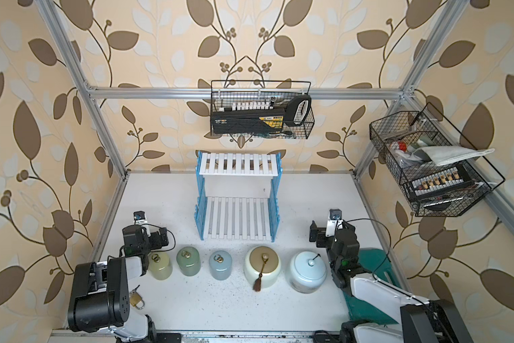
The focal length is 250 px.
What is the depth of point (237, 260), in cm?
93.8
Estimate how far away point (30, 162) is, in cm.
69.6
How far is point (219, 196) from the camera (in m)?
1.119
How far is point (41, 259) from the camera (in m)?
0.738
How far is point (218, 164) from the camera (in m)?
1.183
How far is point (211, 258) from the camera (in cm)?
85.4
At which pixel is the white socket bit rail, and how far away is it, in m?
(236, 106), 0.845 m
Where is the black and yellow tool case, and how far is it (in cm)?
(296, 113), 88.4 cm
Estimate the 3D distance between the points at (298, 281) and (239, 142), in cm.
64.4
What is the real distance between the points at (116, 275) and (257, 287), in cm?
49.3
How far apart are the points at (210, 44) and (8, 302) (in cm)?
93.8
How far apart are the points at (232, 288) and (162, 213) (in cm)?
44.7
